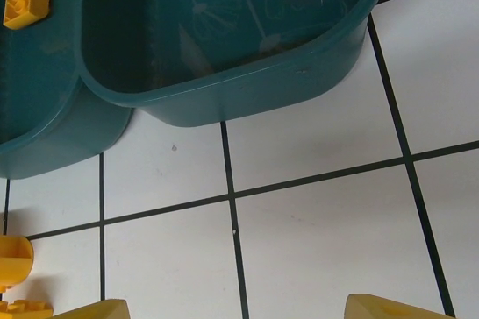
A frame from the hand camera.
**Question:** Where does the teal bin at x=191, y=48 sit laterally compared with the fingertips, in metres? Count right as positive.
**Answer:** -0.028

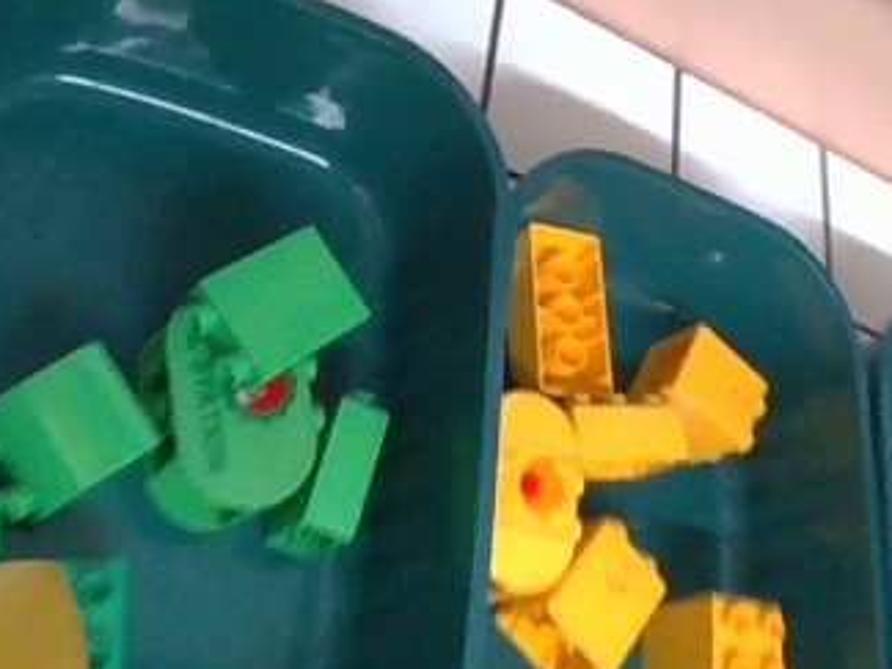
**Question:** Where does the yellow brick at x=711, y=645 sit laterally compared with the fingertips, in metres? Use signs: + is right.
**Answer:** +0.034

